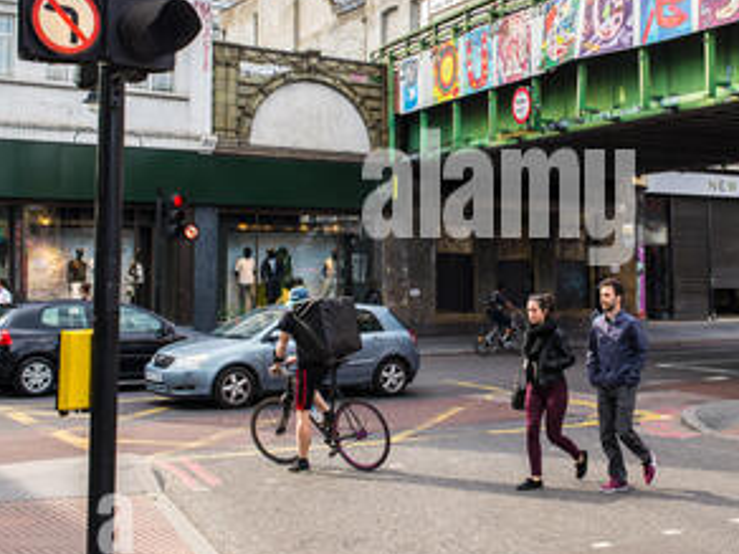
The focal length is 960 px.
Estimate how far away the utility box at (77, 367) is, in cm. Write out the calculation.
Edges: (76, 329), (73, 413)
Physical size ~ 37.3 cm
Size in pixels = sqrt((76 - 73)**2 + (413 - 329)**2) = 84 px
Depth = focal length * physical size / size in pixels = 960 * 37.3 / 84 = 426.3 cm
